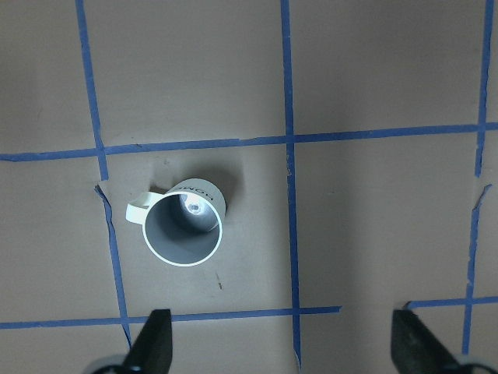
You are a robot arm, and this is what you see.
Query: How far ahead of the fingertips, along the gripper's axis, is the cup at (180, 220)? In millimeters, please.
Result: Estimated 310 mm.
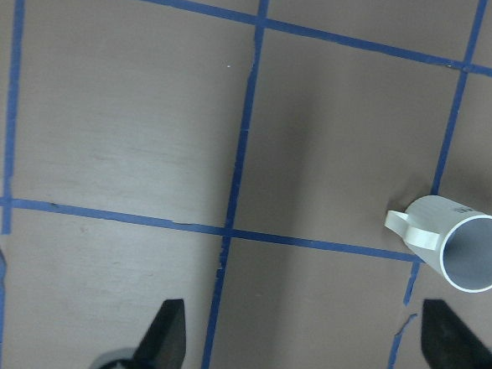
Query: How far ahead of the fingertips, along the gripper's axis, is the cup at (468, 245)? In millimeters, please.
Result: Estimated 292 mm.
